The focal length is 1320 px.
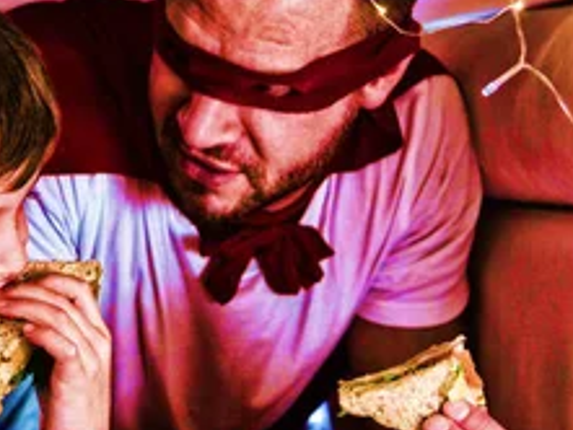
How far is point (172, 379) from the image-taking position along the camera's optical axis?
1199mm

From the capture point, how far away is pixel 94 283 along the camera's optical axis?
1.12 metres

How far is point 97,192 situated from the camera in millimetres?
1129

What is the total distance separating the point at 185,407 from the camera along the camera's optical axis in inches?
47.8

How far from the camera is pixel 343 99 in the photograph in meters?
1.09

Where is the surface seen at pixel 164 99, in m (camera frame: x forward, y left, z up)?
(1.09, 0.10, 0.10)

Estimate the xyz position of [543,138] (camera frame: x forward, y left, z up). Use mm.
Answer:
(1170, -221, 66)

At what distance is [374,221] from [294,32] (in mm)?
218

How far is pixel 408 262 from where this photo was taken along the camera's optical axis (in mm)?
1196

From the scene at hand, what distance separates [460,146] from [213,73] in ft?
0.85

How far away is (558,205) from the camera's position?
1212mm

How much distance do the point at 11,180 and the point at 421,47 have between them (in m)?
0.37

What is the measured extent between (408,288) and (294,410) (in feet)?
0.52

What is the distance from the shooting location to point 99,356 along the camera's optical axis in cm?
110

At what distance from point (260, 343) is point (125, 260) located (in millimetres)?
145

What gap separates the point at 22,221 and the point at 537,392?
493mm

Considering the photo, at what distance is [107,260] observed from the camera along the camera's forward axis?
115 centimetres

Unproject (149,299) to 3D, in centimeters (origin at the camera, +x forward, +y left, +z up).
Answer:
(116, 12, -7)
